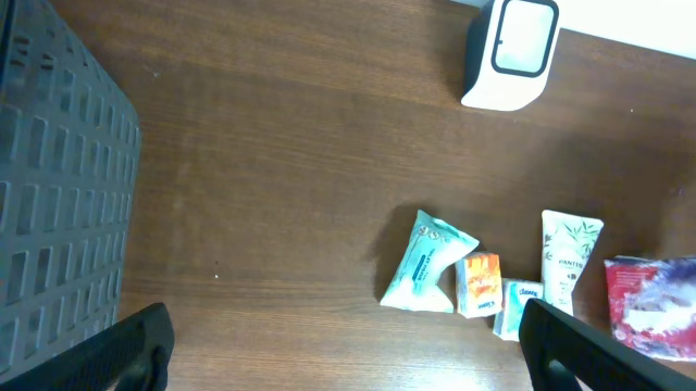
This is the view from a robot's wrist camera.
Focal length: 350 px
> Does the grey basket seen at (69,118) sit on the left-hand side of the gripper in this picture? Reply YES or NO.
YES.
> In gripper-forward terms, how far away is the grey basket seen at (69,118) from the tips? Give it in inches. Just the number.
5.8
